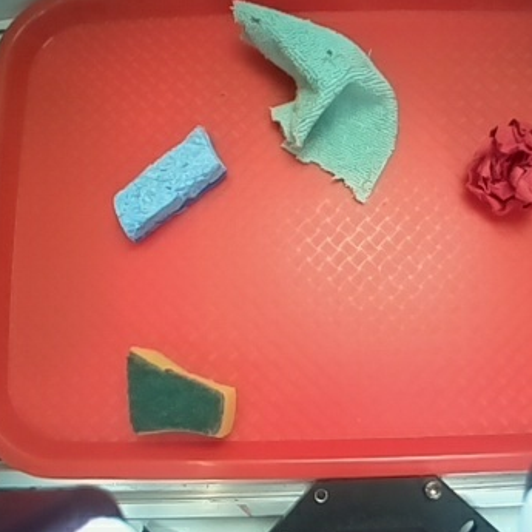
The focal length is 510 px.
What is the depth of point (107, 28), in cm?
30.6
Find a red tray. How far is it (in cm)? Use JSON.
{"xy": [333, 452], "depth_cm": 26.9}
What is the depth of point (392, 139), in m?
0.30
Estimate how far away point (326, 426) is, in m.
0.28
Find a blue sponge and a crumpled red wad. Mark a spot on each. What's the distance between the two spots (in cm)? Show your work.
Blue sponge: at (170, 184), depth ≈ 27.4 cm
Crumpled red wad: at (512, 167), depth ≈ 26.8 cm
Offset in the image plane ≈ 18.4 cm
Depth offset = 27.4 - 26.8 = 0.6 cm
Distance = √(offset in the image plane² + depth offset²) = √(18.4² + 0.6²) = 18.4 cm
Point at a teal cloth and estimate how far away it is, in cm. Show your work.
Pixel: (333, 97)
Edge pixels: (281, 129), (344, 37)
Span in pixels = √((344 - 281)² + (129 - 37)²) = 112 px
True span ≈ 5.9 cm
Distance from the camera = focal length · true span / span in pixels = 510 · 5.9 / 112 = 26.9 cm
